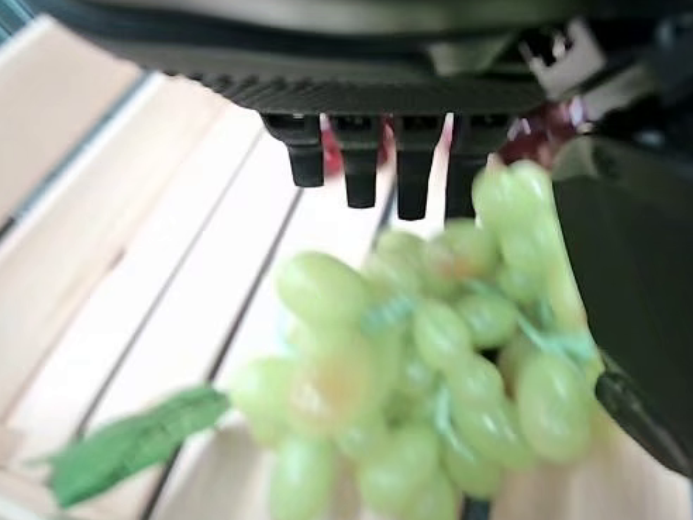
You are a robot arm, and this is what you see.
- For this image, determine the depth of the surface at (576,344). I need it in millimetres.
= 121
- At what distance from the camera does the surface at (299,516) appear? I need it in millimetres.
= 139
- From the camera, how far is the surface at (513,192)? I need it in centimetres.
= 13.4
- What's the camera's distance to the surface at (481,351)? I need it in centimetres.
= 13.4
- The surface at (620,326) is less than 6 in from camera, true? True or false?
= true
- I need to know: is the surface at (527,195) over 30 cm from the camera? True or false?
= false
